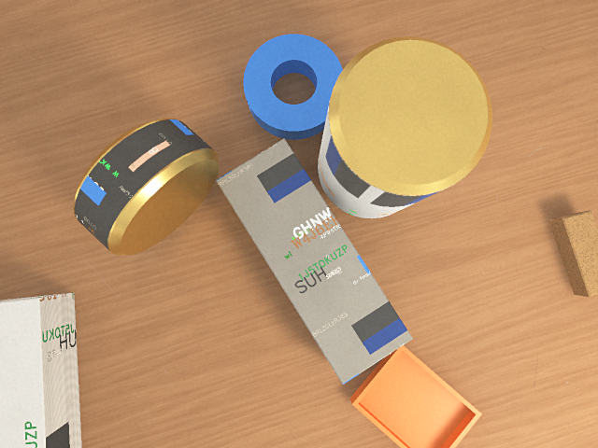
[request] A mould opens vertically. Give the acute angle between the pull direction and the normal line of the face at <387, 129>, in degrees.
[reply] 0 deg
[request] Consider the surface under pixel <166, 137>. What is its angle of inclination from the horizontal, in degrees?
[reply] 43 deg
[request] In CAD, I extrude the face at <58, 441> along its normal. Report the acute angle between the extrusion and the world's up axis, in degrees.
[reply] 90 deg
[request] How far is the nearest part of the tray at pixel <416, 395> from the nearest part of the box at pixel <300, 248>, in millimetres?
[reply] 8 mm
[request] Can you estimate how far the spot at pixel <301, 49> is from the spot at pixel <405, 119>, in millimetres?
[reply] 131 mm
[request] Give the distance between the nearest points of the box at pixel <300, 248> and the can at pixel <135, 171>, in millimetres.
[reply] 6 mm
